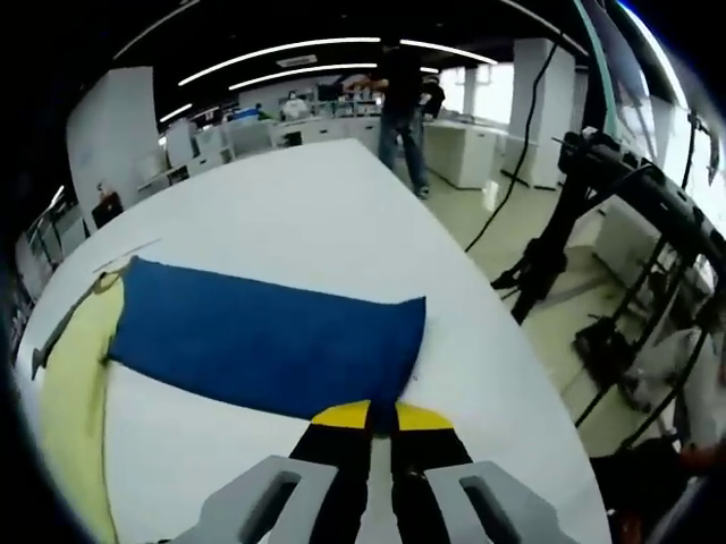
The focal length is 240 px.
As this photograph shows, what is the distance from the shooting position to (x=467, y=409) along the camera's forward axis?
0.395 feet

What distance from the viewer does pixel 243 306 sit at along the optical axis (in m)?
0.175

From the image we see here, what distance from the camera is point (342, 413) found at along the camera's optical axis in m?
0.094

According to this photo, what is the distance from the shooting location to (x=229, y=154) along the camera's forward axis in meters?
1.648

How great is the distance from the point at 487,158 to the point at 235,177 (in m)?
2.587

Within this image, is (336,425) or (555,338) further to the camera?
(555,338)

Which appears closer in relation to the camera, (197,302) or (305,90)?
(197,302)

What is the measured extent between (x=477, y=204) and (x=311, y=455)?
2501 millimetres

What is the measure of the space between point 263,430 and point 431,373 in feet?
0.349

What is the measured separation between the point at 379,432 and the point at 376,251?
163 millimetres

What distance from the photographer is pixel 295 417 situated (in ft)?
0.390

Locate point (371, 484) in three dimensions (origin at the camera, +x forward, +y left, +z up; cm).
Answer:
(9.4, 0.2, -9.9)

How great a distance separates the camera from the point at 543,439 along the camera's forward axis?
0.328 feet

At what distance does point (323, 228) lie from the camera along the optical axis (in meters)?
0.267

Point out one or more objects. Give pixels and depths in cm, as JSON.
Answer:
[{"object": "person", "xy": [399, 101], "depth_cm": 152.0}, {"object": "blue sleeve", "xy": [267, 341], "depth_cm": 15.2}]

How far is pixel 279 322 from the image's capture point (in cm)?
16.4

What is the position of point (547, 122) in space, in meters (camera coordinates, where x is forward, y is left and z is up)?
(2.237, -2.570, 2.535)
